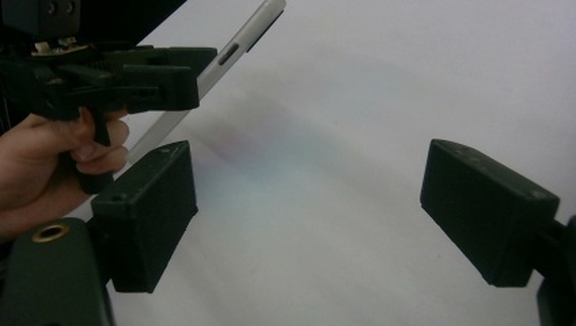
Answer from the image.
[request] Work out how far the spot at pixel [560, 245] is from the camera's viewpoint. Round it. Tell me briefly.
[reply] Seen from the camera, the spot at pixel [560, 245] lies at a depth of 6 centimeters.
[request] Work out how far the spot at pixel [184, 174] is from the camera's viewpoint. Round it. Tell me briefly.
[reply] Seen from the camera, the spot at pixel [184, 174] lies at a depth of 9 centimeters.
[request] Work out how far the spot at pixel [394, 22] is from the camera's viewpoint. Round it. Tell me briefly.
[reply] Seen from the camera, the spot at pixel [394, 22] lies at a depth of 32 centimeters.
